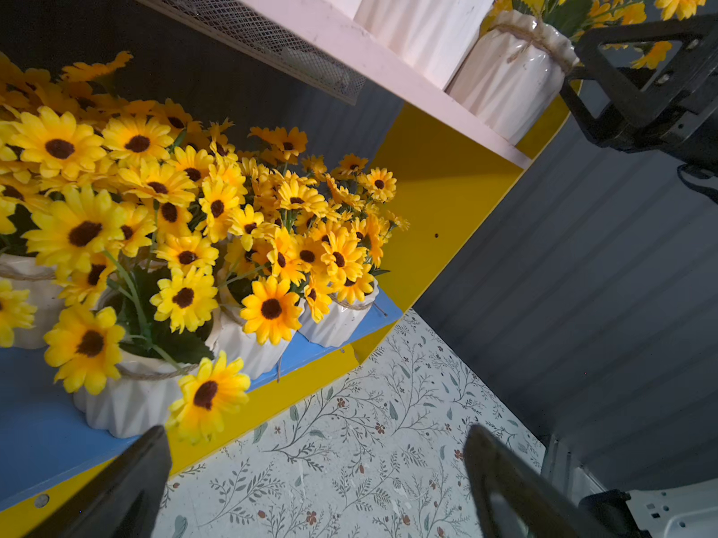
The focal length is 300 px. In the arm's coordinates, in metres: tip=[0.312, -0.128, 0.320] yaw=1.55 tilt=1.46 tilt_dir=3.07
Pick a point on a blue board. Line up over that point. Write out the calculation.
Blue board: pixel (29, 443)
Going straight down, the gripper lands: below the image
Error right in the image ~ -0.123 m
Error up in the image ~ 0.048 m
Image right, in the arm's axes = (cos(yaw), sin(yaw)) = (cos(1.55), sin(1.55)) = (0.021, 1.000)
Image up, in the arm's axes = (-sin(yaw), cos(yaw)) = (-1.000, 0.021)
Move = error right * image right + error up * image up = -0.123 * (0.021, 1.000) + 0.048 * (-1.000, 0.021) = (-0.051, -0.122) m
New position = tip + move = (0.312, -0.128) + (-0.051, -0.122) = (0.261, -0.250) m
Length of the move = sqrt((-0.051)**2 + (-0.122)**2) = 0.132 m
Lined up before moving (within 0.02 m)? 0.132 >= 0.02, so no
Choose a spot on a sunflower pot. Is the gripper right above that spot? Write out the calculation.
Sunflower pot: pixel (508, 81)
Going straight down, the gripper lands: below the image
Error right in the image ~ 0.126 m
Error up in the image ~ 0.262 m
Image right, in the arm's axes = (cos(yaw), sin(yaw)) = (cos(1.55), sin(1.55)) = (0.021, 1.000)
Image up, in the arm's axes = (-sin(yaw), cos(yaw)) = (-1.000, 0.021)
Move = error right * image right + error up * image up = 0.126 * (0.021, 1.000) + 0.262 * (-1.000, 0.021) = (-0.259, 0.132) m
New position = tip + move = (0.312, -0.128) + (-0.259, 0.132) = (0.053, 0.004) m
Length of the move = sqrt((-0.259)**2 + 0.132**2) = 0.291 m
Lined up (within 0.02 m)? 0.291 >= 0.02, so no
